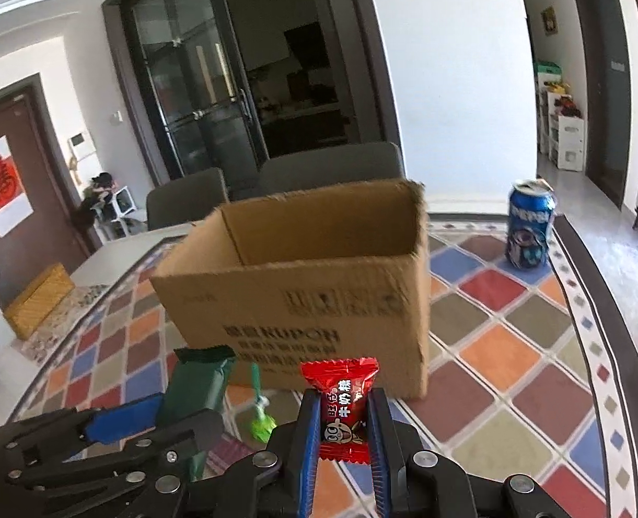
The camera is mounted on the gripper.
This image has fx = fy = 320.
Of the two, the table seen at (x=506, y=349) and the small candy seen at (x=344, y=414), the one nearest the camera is the small candy.
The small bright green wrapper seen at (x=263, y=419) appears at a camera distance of 25.2 centimetres.
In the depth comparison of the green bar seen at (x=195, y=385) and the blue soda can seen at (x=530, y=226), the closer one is the green bar.
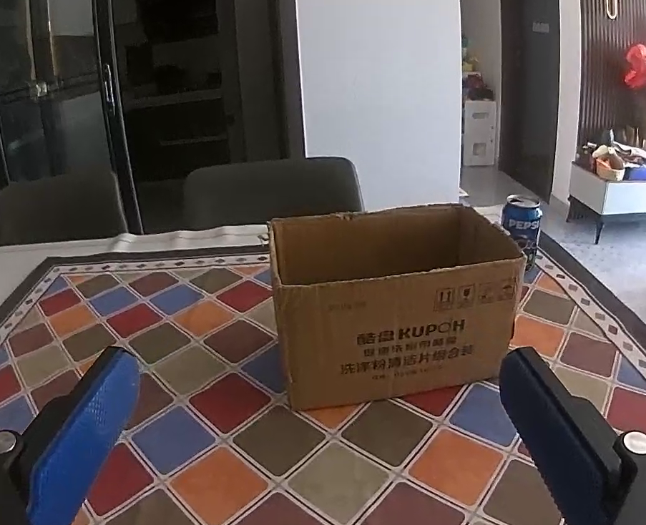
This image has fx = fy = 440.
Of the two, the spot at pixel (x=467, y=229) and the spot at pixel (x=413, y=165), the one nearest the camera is the spot at pixel (x=467, y=229).
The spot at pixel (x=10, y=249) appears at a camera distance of 82.3 centimetres.
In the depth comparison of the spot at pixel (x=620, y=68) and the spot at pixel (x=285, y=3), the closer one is the spot at pixel (x=285, y=3).
